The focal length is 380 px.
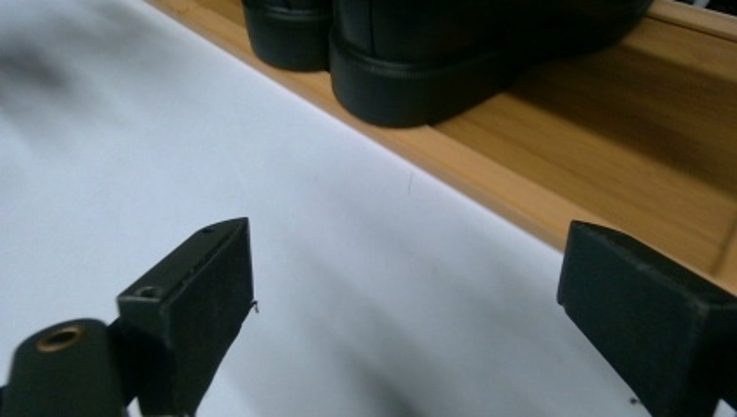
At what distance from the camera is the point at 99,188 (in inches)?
8.07

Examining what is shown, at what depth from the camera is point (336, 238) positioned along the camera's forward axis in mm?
175

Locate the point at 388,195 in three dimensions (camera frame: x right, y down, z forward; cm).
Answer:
(1.0, -0.6, 18.7)

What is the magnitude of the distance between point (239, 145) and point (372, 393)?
151mm

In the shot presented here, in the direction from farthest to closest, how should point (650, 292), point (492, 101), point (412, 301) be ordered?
point (492, 101), point (412, 301), point (650, 292)

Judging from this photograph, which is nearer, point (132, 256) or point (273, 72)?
point (132, 256)

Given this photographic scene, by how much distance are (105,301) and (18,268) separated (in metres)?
0.054

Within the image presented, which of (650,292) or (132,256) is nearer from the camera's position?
(650,292)

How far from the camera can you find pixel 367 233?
17.5 cm

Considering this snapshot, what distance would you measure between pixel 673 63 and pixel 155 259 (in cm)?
31.5

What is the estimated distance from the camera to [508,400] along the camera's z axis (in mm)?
132

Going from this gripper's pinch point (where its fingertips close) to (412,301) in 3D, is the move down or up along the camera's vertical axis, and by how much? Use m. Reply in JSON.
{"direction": "down", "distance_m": 0.032}

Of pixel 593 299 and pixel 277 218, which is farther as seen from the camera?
pixel 277 218

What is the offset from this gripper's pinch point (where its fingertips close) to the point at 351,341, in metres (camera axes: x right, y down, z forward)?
(-0.015, 0.046, 0.035)

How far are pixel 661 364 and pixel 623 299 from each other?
0.041 ft

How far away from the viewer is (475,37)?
0.188 meters

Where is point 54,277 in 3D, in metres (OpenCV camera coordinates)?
(-0.145, 0.032, 0.174)

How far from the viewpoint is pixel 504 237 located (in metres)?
0.169

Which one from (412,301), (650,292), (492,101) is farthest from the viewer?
(492,101)

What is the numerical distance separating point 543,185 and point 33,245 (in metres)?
0.252

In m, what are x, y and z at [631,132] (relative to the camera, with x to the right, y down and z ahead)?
(0.141, -0.040, 0.200)

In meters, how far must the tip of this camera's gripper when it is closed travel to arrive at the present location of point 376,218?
0.068

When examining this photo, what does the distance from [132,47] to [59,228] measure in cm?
16.6

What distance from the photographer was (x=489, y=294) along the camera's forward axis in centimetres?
15.4

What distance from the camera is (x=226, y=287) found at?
3.14 inches

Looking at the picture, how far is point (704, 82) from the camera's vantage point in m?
0.220

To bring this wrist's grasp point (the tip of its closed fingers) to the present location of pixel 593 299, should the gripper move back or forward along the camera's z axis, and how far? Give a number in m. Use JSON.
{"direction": "back", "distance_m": 0.029}
